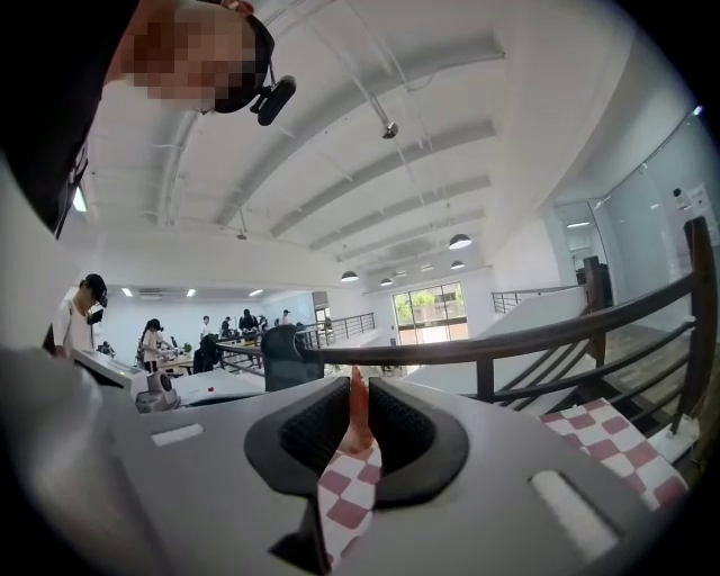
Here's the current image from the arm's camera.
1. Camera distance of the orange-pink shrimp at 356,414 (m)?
~0.097 meters
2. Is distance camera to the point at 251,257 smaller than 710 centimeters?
yes
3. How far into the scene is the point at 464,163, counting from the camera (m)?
~2.616 meters
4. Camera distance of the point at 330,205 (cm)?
~362.1 centimeters
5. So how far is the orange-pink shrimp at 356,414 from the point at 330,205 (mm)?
~4150 millimeters
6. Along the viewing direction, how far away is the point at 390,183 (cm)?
~319.9 centimeters
